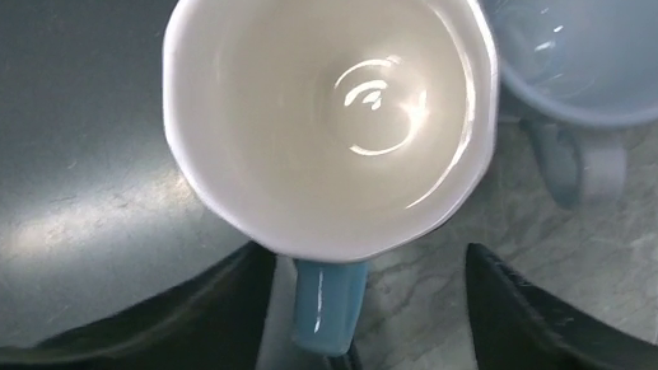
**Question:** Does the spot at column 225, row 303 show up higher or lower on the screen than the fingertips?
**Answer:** lower

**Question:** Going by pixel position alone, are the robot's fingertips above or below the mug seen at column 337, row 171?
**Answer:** below

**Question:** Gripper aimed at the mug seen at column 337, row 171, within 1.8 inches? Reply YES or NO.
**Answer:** YES

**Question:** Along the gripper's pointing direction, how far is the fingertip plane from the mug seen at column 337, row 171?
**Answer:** 0.9 centimeters

